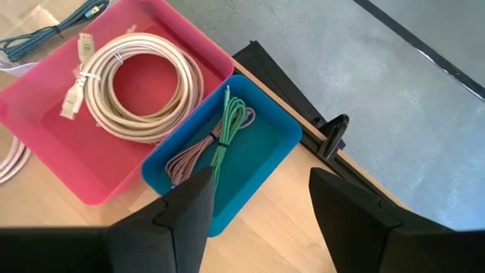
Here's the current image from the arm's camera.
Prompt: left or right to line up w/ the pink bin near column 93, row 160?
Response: left

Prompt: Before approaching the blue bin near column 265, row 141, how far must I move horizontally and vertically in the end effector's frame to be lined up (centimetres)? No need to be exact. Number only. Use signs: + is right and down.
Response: (3, 9)

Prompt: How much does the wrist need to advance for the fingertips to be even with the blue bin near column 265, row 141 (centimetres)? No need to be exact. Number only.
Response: 26

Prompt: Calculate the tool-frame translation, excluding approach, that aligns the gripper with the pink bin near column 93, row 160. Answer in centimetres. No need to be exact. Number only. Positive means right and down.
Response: (-23, 10)

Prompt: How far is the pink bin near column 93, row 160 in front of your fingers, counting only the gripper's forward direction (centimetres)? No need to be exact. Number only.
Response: 22

